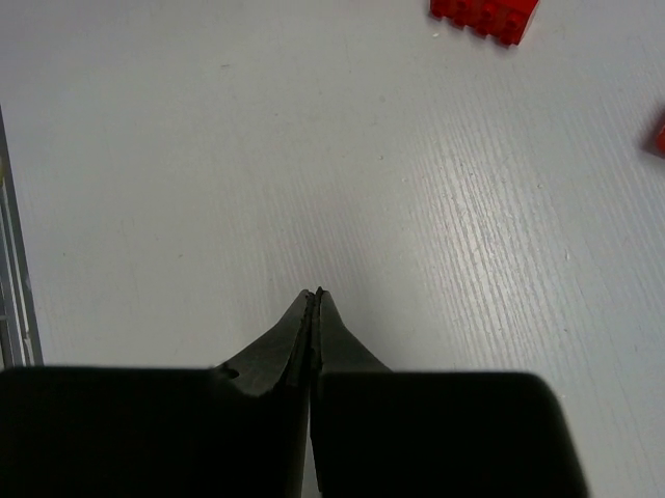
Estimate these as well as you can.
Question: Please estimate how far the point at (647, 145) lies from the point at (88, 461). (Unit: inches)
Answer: 11.9

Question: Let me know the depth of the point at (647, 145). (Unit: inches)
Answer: 9.3

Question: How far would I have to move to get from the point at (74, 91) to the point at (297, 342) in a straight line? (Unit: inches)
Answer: 13.6

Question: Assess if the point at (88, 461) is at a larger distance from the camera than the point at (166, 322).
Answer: no

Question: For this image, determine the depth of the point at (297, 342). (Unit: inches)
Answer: 3.8

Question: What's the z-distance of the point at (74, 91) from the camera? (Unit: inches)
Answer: 12.9

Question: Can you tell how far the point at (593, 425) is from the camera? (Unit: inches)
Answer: 9.1

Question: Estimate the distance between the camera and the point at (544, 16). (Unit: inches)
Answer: 10.1

